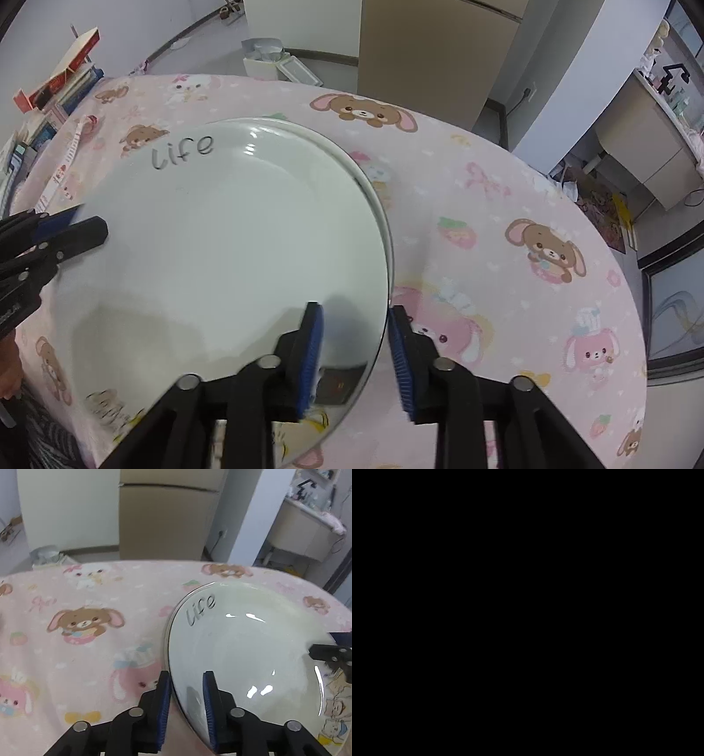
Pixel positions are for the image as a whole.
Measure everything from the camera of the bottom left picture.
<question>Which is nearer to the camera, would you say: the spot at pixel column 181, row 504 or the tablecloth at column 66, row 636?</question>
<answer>tablecloth at column 66, row 636</answer>
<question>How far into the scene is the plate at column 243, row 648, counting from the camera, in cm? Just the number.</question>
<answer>18.1</answer>
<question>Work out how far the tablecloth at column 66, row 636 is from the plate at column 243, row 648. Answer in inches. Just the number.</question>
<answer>7.5</answer>
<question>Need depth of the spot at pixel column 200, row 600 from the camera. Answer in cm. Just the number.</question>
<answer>18.2</answer>
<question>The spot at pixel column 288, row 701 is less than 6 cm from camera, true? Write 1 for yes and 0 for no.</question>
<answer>0</answer>
